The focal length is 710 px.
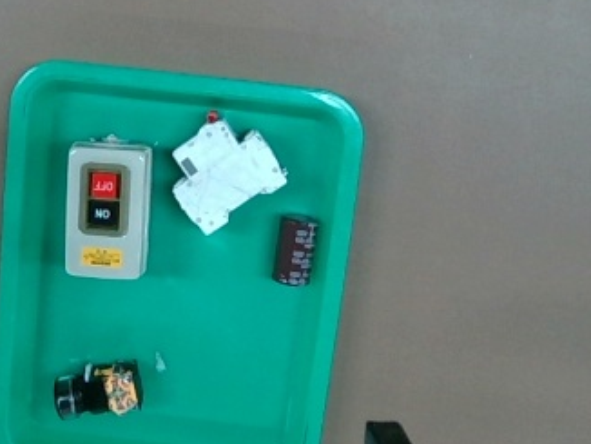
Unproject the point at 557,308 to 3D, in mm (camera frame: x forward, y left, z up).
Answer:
(597, -207, -68)

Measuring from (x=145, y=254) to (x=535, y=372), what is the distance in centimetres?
33.1

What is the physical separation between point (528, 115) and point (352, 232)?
6.34 inches

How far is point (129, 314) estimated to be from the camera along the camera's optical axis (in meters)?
0.569

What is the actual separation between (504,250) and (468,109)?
0.384ft

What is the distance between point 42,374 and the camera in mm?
574

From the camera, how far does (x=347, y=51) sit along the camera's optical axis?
535 mm

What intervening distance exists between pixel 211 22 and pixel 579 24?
0.276 metres

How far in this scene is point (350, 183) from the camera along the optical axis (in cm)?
52.9

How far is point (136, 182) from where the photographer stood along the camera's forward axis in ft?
1.627

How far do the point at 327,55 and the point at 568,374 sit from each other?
32.6 centimetres

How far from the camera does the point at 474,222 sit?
0.574 meters

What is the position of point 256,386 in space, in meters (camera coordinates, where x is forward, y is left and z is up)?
(0.591, 0.033, -0.136)

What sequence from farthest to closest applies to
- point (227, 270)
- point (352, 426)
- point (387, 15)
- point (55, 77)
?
1. point (352, 426)
2. point (227, 270)
3. point (387, 15)
4. point (55, 77)

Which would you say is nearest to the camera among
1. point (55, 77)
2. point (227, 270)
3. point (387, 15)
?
point (55, 77)

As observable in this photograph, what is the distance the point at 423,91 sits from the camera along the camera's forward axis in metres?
0.547

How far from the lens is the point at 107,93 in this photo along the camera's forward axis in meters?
0.522

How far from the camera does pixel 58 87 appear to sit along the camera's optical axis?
0.509m

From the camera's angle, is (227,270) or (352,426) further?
(352,426)

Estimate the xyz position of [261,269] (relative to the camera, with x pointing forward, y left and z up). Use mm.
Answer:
(568, 28, -37)

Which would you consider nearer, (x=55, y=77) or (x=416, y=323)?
(x=55, y=77)

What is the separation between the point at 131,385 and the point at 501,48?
38.6 centimetres

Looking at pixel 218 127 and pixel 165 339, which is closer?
pixel 218 127
